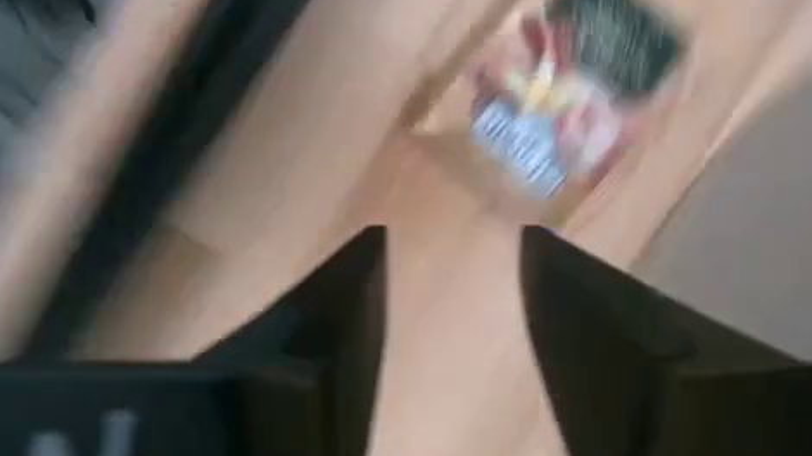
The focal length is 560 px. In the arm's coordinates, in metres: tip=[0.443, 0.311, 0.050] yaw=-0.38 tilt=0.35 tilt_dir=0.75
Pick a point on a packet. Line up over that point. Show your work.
Packet: at (536, 116)
Spot straight below the gripper: (413, 217)
Error right in the image ≈ 0.037 m
Error up in the image ≈ 0.029 m
Image right, in the arm's axes = (cos(yaw), sin(yaw)) = (cos(-0.38), sin(-0.38)) = (0.929, -0.371)
Image up, in the arm's axes = (-sin(yaw), cos(yaw)) = (0.371, 0.929)
Move = error right · image right + error up · image up = 0.037 · (0.929, -0.371) + 0.029 · (0.371, 0.929) = (0.045, 0.013) m
Goal = tip + move = (0.443, 0.311) + (0.045, 0.013) = (0.488, 0.324) m
Length of the move = √(0.045² + 0.013²) = 0.047 m
Lined up before the move (within 0.02 m)? 0.047 ≥ 0.02, so no
